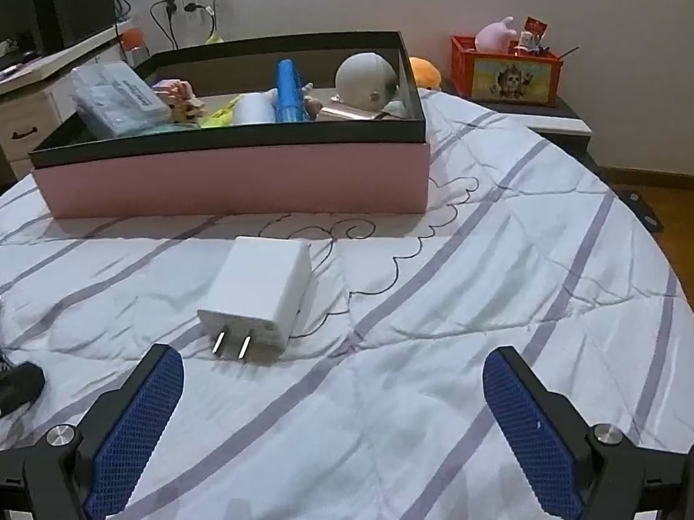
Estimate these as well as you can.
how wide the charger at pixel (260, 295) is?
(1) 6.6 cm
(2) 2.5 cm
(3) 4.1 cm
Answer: 3
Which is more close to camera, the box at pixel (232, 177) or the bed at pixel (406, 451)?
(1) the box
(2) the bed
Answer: 2
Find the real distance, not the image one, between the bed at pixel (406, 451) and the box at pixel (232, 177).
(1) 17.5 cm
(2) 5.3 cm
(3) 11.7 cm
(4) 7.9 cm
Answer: 1
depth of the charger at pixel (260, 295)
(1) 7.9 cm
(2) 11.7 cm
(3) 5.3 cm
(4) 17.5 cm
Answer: 4
